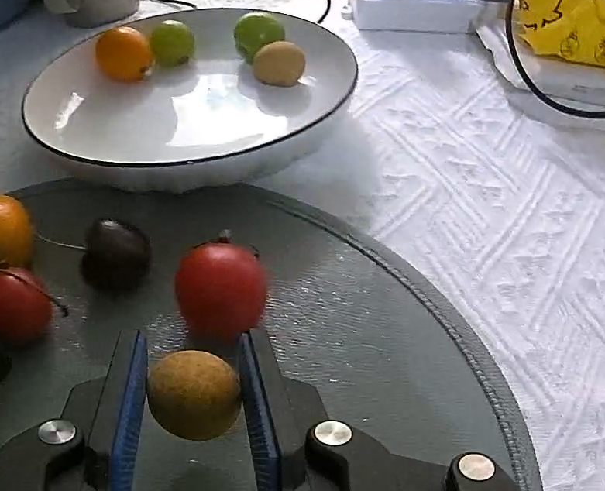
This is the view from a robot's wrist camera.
measured depth of the point at (120, 431): 0.076 metres
the point at (453, 203) observed depth: 0.206 metres
sensor-to-point at (437, 18) distance: 0.316 metres
the point at (594, 227) camera depth: 0.197 metres
the point at (190, 46) distance from viewpoint: 0.273 metres
